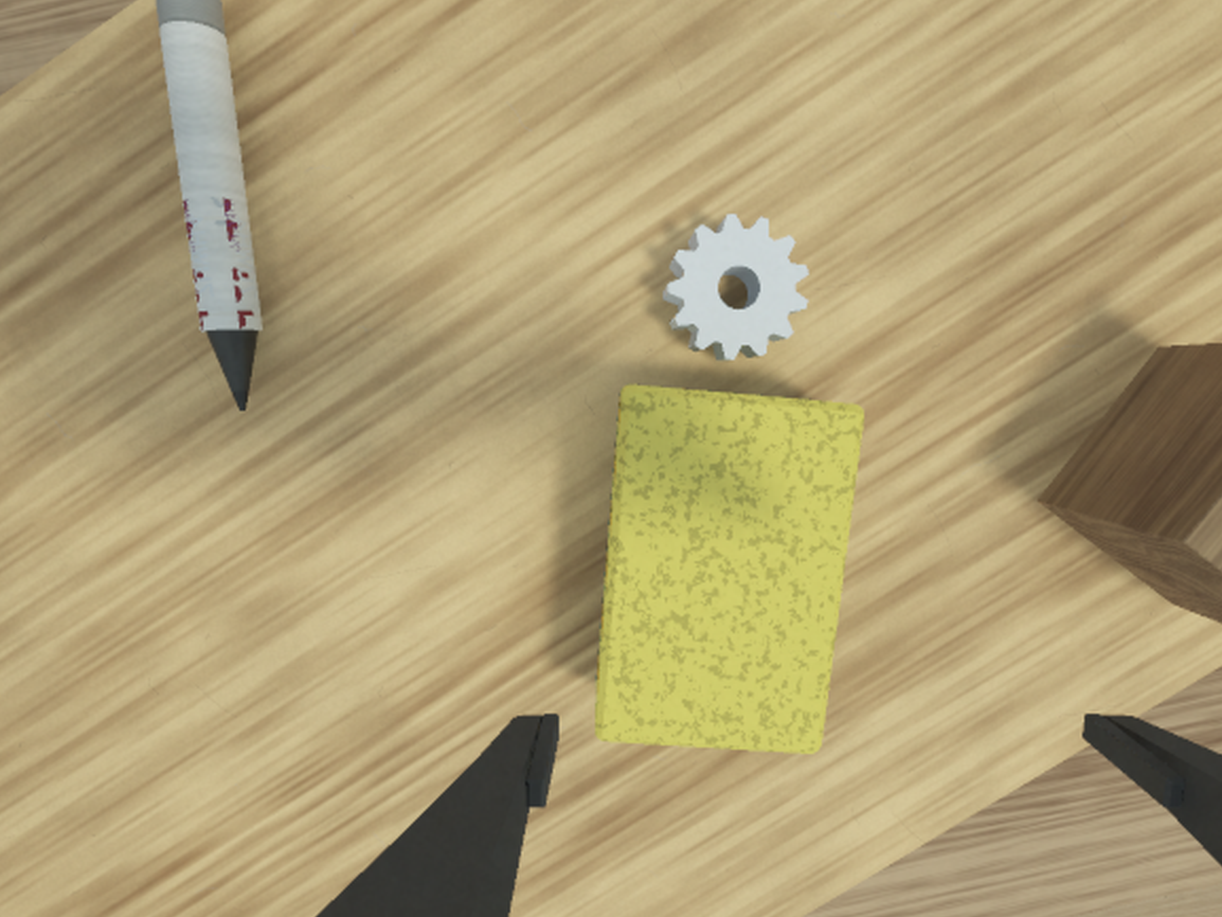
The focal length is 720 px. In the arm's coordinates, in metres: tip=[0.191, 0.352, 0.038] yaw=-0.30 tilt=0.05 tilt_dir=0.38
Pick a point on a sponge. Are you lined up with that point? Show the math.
Sponge: at (725, 568)
Where the gripper would land: (733, 584)
Offset right in the image: about -0.002 m
Offset up in the image: about 0.004 m
Image right, in the arm's axes = (cos(yaw), sin(yaw)) = (cos(-0.30), sin(-0.30)) = (0.955, -0.296)
Image up, in the arm's axes = (-sin(yaw), cos(yaw)) = (0.296, 0.955)
Move = offset right * image right + offset up * image up = -0.002 * (0.955, -0.296) + 0.004 * (0.296, 0.955) = (-0.001, 0.004) m
New position = tip + move = (0.191, 0.352) + (-0.001, 0.004) = (0.190, 0.356) m
Distance to move = sqrt((-0.001)^2 + 0.004^2) = 0.004 m
Lined up (within 0.02 m)? 0.004 < 0.02, so yes
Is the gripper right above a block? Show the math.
Block: at (1208, 483)
Where the gripper would land: (733, 584)
Offset right in the image: about 0.109 m
Offset up in the image: about 0.027 m
Image right, in the arm's axes = (cos(yaw), sin(yaw)) = (cos(-0.30), sin(-0.30)) = (0.955, -0.296)
Image up, in the arm's axes = (-sin(yaw), cos(yaw)) = (0.296, 0.955)
Move = offset right * image right + offset up * image up = 0.109 * (0.955, -0.296) + 0.027 * (0.296, 0.955) = (0.112, -0.006) m
New position = tip + move = (0.191, 0.352) + (0.112, -0.006) = (0.303, 0.346) m
Distance to move = sqrt(0.112^2 + (-0.006)^2) = 0.112 m
Lined up (within 0.02 m)? 0.112 >= 0.02, so no
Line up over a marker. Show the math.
Marker: at (210, 174)
Where the gripper would land: (733, 584)
Offset right in the image: about -0.132 m
Offset up in the image: about 0.103 m
Image right, in the arm's axes = (cos(yaw), sin(yaw)) = (cos(-0.30), sin(-0.30)) = (0.955, -0.296)
Image up, in the arm's axes = (-sin(yaw), cos(yaw)) = (0.296, 0.955)
Move = offset right * image right + offset up * image up = -0.132 * (0.955, -0.296) + 0.103 * (0.296, 0.955) = (-0.096, 0.137) m
New position = tip + move = (0.191, 0.352) + (-0.096, 0.137) = (0.095, 0.489) m
Distance to move = sqrt((-0.096)^2 + 0.137^2) = 0.167 m
Lined up already (within 0.02 m)? 0.167 >= 0.02, so no
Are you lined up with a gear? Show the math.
Gear: at (757, 276)
Where the gripper would land: (733, 584)
Offset right in the image: about 0.008 m
Offset up in the image: about 0.078 m
Image right, in the arm's axes = (cos(yaw), sin(yaw)) = (cos(-0.30), sin(-0.30)) = (0.955, -0.296)
Image up, in the arm's axes = (-sin(yaw), cos(yaw)) = (0.296, 0.955)
Move = offset right * image right + offset up * image up = 0.008 * (0.955, -0.296) + 0.078 * (0.296, 0.955) = (0.031, 0.072) m
New position = tip + move = (0.191, 0.352) + (0.031, 0.072) = (0.222, 0.424) m
Distance to move = sqrt(0.031^2 + 0.072^2) = 0.078 m
Lined up (within 0.02 m)? 0.078 >= 0.02, so no
